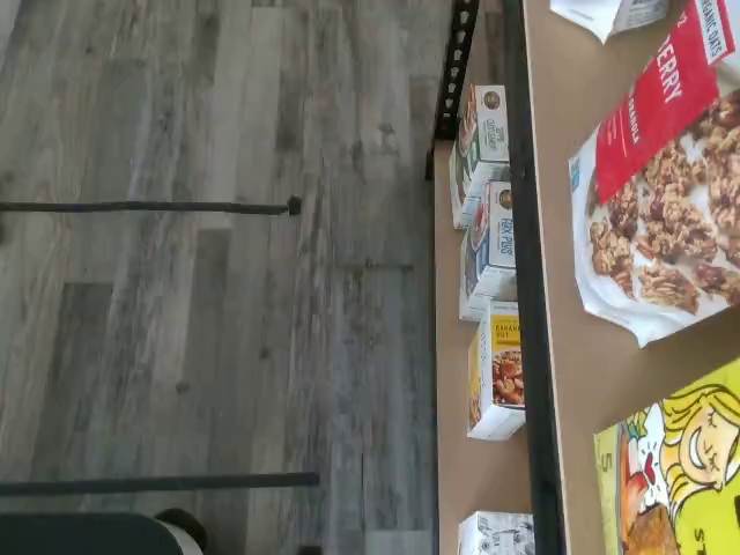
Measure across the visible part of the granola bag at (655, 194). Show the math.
Real span ≈ 13.5 cm
Endpoints: (655, 56), (655, 339)
Span in the image = 339 - 56 = 283 px
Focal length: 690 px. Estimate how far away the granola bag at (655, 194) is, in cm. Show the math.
Distance from the camera = focal length * real span / span in the image = 690 * 13.5 / 283 = 32.9 cm
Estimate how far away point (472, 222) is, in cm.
108.5
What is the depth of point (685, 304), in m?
0.320
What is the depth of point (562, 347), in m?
0.365
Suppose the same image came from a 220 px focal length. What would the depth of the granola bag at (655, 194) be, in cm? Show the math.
Distance from the camera = focal length * real span / span in the image = 220 * 13.5 / 283 = 10.5 cm
